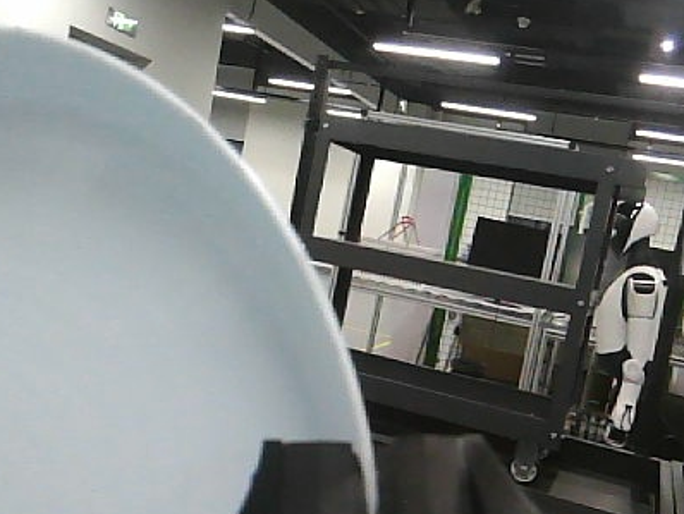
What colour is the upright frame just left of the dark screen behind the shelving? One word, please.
Green
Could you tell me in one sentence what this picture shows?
A pale blue round plate fills the left side of the view, with a dark wheeled rack and a white and black humanoid robot behind it in an indoor workspace.
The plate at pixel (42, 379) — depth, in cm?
16.4 centimeters
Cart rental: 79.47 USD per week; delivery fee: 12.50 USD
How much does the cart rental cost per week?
79.47 USD
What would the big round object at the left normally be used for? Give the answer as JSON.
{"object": "plate", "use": "serving or holding food"}
